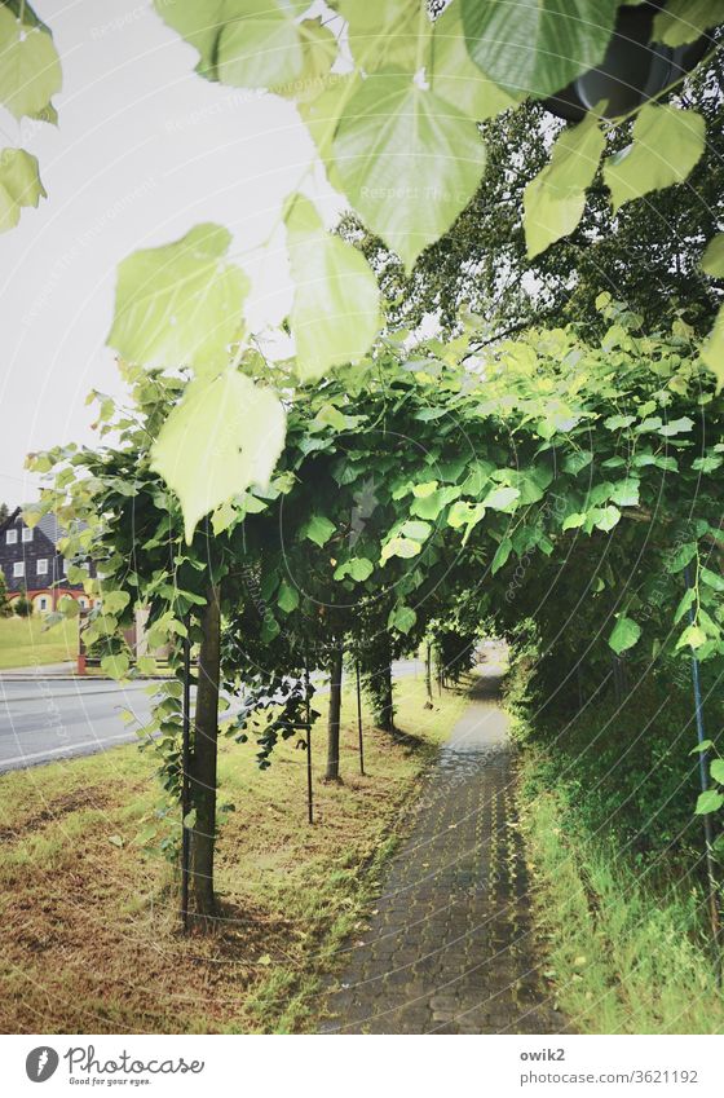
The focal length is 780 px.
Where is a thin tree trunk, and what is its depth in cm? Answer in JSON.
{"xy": [204, 759], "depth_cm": 442.8}
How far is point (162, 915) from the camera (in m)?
4.46
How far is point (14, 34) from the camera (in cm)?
134.6
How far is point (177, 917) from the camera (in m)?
4.44
